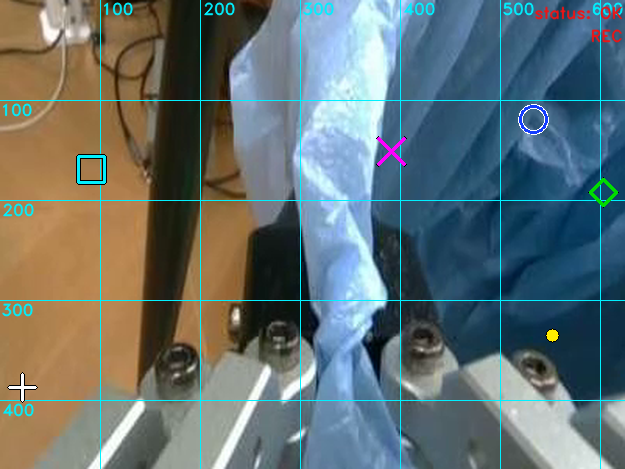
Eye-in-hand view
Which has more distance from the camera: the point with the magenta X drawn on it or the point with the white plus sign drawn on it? Farther: the point with the white plus sign drawn on it
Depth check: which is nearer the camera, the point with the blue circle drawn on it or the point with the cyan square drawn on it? The point with the blue circle drawn on it is nearer.
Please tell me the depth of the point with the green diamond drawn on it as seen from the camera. Its depth is about 7.2in.
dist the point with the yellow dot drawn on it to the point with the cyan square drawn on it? roughly 34.0in
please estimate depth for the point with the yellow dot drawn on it Roughly 8.2in from the viewpoint.
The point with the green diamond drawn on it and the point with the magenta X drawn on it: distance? About 3.4in apart.
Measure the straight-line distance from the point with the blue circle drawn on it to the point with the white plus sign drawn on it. Around 28.5in, point to point.
